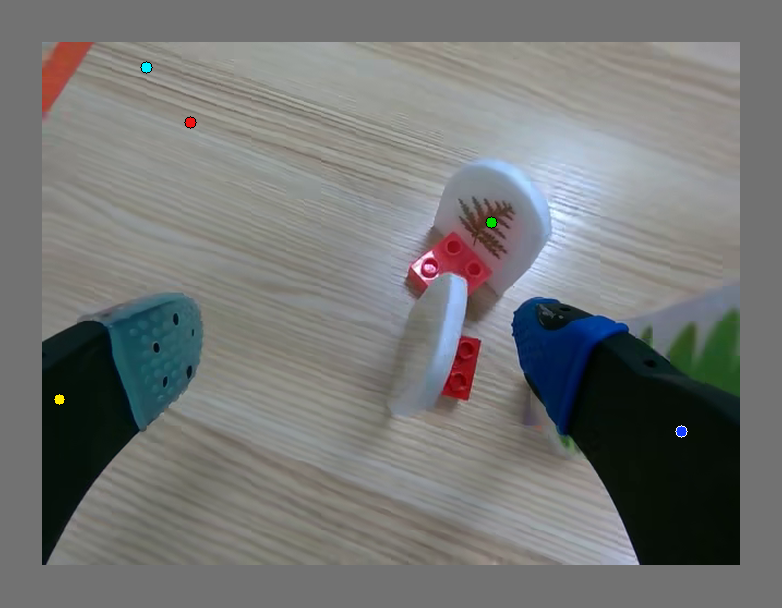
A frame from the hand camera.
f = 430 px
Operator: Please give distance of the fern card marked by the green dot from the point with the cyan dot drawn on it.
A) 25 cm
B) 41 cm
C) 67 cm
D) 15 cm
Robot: A) 25 cm
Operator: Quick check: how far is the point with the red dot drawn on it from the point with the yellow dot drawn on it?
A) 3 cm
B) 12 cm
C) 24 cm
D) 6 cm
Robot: C) 24 cm
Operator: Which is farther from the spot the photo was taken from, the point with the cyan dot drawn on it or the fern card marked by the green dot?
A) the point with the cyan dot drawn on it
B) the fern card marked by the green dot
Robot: A) the point with the cyan dot drawn on it
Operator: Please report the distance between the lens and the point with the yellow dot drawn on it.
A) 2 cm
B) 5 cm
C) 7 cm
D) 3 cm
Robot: C) 7 cm
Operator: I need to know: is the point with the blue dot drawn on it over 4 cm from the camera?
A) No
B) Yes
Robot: B) Yes
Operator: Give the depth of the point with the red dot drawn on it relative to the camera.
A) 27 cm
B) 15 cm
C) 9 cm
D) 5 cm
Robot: A) 27 cm
